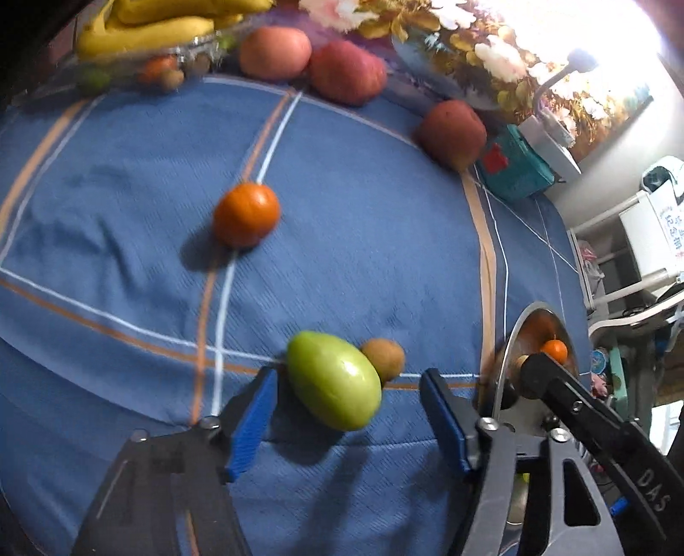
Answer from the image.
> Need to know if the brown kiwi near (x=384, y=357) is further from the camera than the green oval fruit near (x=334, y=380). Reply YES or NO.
YES
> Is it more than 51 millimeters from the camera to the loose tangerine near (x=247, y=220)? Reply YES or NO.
YES
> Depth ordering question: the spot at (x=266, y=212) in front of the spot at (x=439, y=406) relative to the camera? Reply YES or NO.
NO
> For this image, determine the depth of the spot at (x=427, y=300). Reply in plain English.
Along the camera's viewing axis, the spot at (x=427, y=300) is 183 millimeters out.
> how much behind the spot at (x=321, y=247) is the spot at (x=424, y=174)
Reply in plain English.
From the camera, the spot at (x=424, y=174) is more distant than the spot at (x=321, y=247) by 66 millimeters.
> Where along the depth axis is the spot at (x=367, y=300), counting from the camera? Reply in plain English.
Along the camera's viewing axis, the spot at (x=367, y=300) is 163 millimeters out.
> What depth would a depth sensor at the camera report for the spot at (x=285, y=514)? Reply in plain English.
The spot at (x=285, y=514) is at a depth of 107 millimeters.
